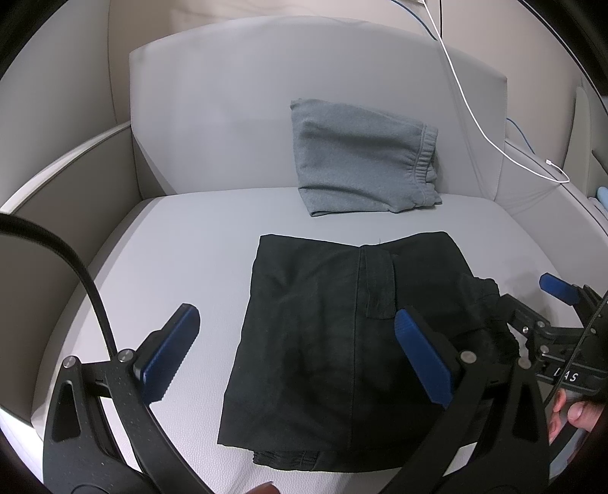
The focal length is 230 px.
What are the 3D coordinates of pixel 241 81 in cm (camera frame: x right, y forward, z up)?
(-11.4, 36.7, 32.1)

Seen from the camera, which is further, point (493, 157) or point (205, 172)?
point (205, 172)

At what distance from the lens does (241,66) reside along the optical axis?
1.145ft

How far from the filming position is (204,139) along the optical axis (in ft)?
1.475

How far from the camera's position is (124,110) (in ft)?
1.409

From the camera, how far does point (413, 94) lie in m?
0.324

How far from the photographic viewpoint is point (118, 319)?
0.744 ft

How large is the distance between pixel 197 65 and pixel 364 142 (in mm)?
392

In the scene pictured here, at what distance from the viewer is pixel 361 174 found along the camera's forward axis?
1.163ft

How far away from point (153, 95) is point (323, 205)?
49.8cm

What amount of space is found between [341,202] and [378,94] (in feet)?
0.708

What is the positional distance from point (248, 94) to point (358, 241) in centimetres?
34.9

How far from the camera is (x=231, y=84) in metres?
0.374

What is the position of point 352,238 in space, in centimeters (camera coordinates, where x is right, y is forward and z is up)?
(7.0, 30.9, 0.9)

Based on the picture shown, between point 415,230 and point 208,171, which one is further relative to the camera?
point 208,171

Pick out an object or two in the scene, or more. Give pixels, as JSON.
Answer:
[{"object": "grey seat cushion", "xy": [182, 243]}]

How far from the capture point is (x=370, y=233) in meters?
0.312

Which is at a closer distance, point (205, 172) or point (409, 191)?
point (409, 191)
